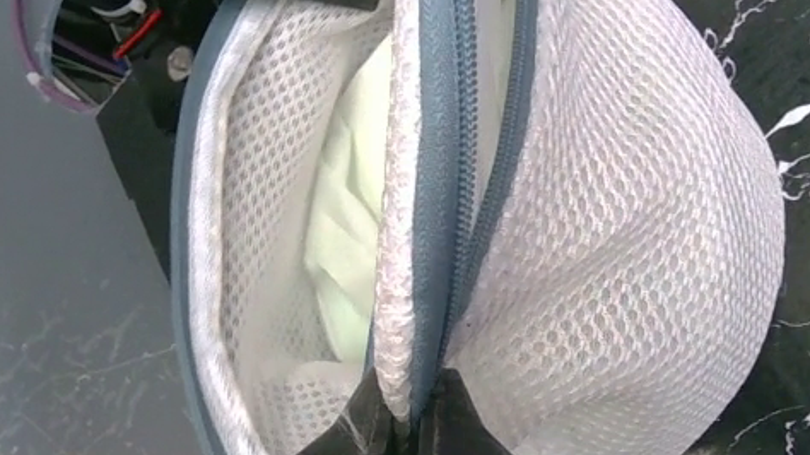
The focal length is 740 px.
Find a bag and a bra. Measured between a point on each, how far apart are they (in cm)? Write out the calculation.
Bag: at (616, 236), depth ≈ 14.7 cm
Bra: at (344, 211), depth ≈ 18.8 cm
Gap in the image plane ≈ 6.1 cm
Depth gap = 18.8 − 14.7 = 4.1 cm
Distance = √(gap in the image plane² + depth gap²) = √(6.1² + 4.1²) = 7.3 cm
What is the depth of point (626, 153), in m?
0.149
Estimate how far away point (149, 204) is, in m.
0.406
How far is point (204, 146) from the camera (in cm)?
18.3
